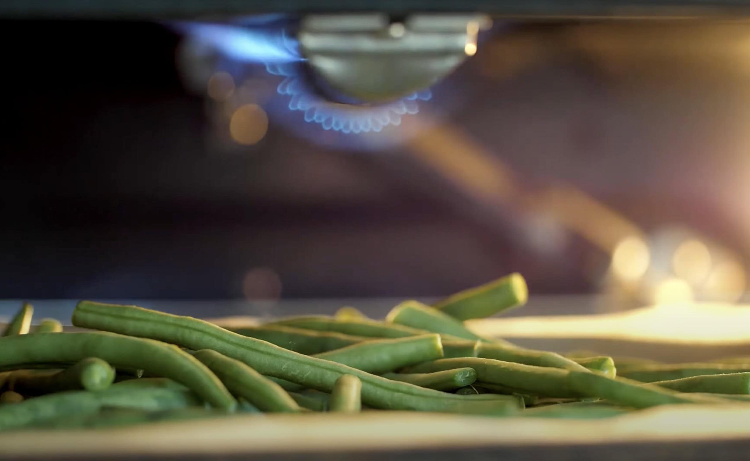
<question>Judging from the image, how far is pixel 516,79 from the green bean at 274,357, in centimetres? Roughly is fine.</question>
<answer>It comes to 20 centimetres.</answer>
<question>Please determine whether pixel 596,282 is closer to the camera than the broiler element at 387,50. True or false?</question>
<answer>False</answer>
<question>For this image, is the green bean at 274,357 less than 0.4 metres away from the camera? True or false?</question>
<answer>True</answer>
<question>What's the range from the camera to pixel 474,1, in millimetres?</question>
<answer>Close to 292 millimetres.</answer>
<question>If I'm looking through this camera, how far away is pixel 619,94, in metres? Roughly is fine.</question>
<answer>Somewhere near 0.43 metres.</answer>
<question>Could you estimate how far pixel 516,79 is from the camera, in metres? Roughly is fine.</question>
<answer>About 0.43 metres from the camera.</answer>
